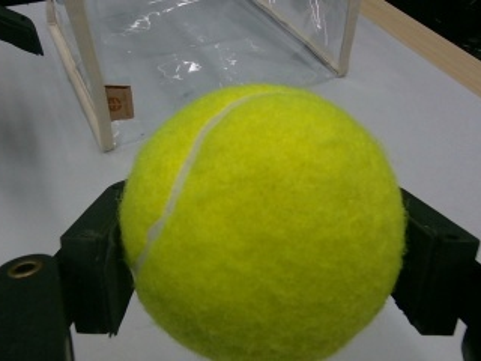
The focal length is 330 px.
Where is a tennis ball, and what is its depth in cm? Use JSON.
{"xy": [262, 214], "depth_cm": 5.8}
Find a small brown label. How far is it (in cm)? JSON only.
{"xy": [117, 92], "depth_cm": 22.7}
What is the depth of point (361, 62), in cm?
35.2
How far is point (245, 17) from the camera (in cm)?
39.8
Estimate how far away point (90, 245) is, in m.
0.066
